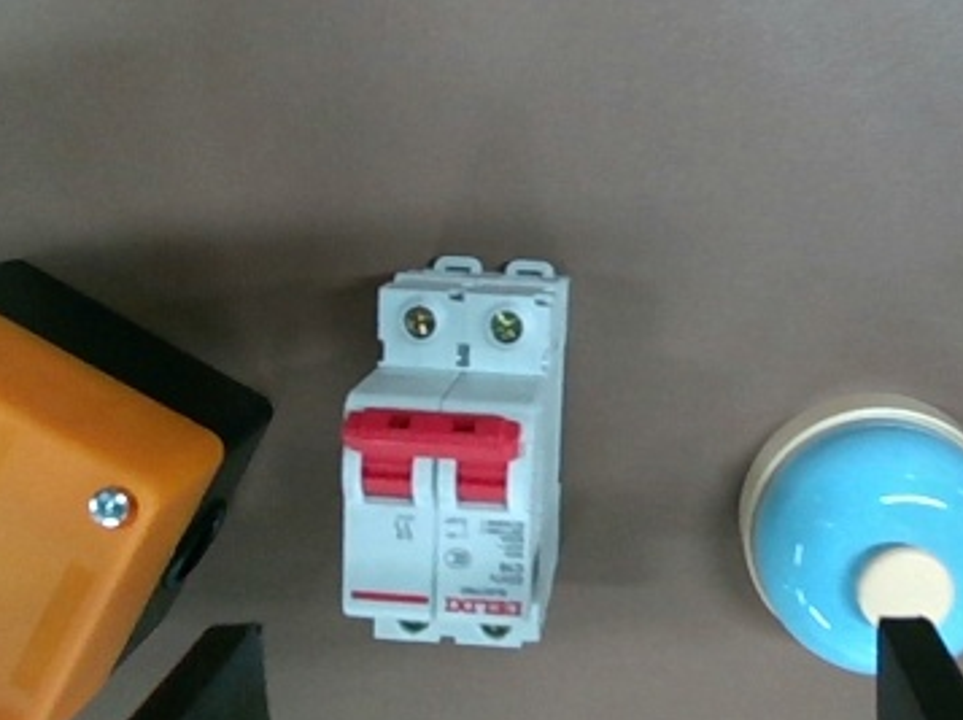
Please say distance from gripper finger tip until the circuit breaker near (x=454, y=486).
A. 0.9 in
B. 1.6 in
B.

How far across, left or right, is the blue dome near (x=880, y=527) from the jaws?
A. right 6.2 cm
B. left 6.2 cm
A.

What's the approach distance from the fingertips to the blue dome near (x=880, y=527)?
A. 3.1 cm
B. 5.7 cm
B.

